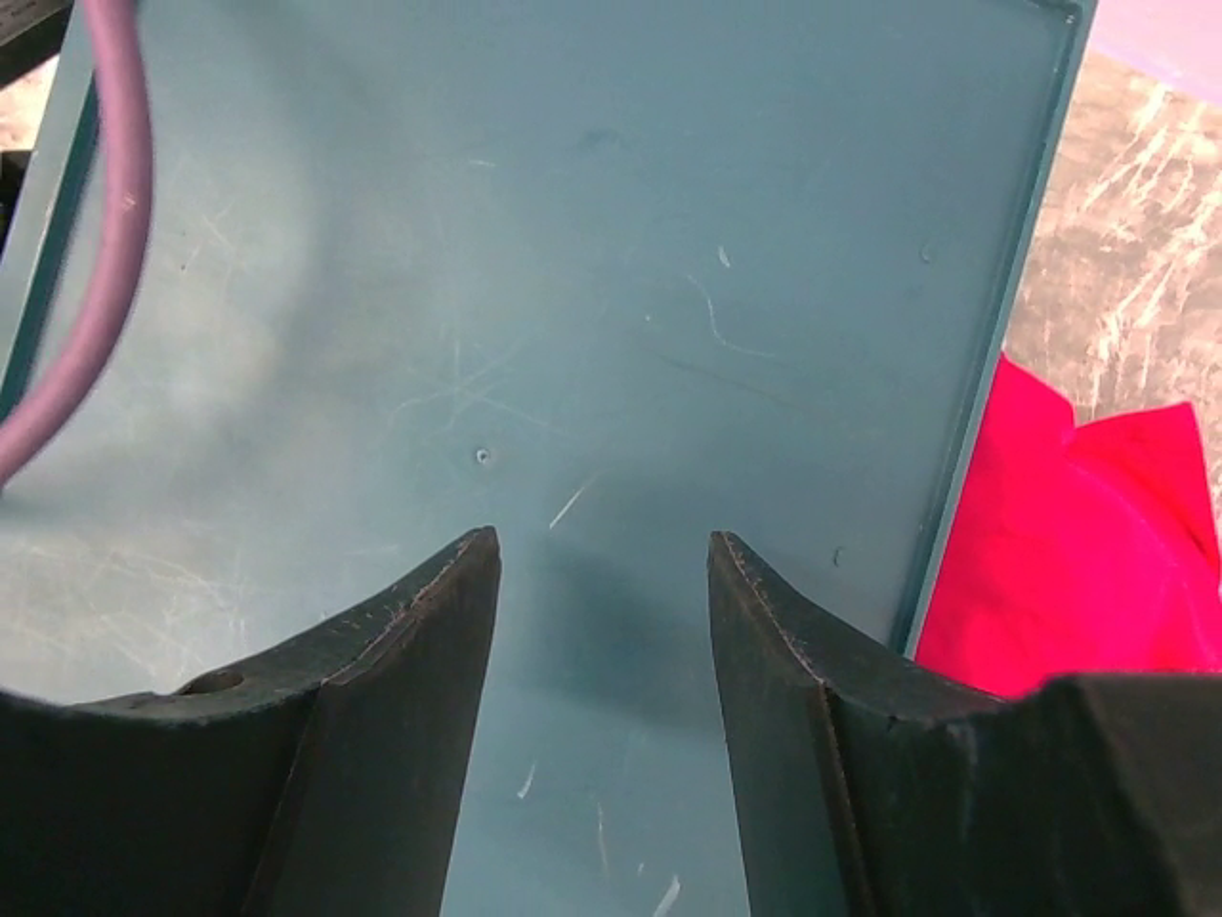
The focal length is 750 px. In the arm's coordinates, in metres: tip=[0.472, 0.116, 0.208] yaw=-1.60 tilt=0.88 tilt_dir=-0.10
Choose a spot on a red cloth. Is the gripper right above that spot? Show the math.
Red cloth: pixel (1079, 568)
Going straight down, the gripper lands at: (592, 531)
Gap right in the image: about 0.193 m
Gap up in the image: about -0.024 m
Image right, in the arm's axes = (cos(yaw), sin(yaw)) = (cos(-1.60), sin(-1.60)) = (-0.029, -1.000)
Image up, in the arm's axes = (-sin(yaw), cos(yaw)) = (1.000, -0.029)
Move = gap right * image right + gap up * image up = 0.193 * (-0.029, -1.000) + (-0.024) * (1.000, -0.029) = (-0.030, -0.192) m
Goal = tip + move = (0.472, 0.116) + (-0.030, -0.192) = (0.442, -0.076) m
Length of the move = sqrt((-0.030)^2 + (-0.192)^2) = 0.194 m
Lined up (within 0.02 m)? 0.194 >= 0.02, so no
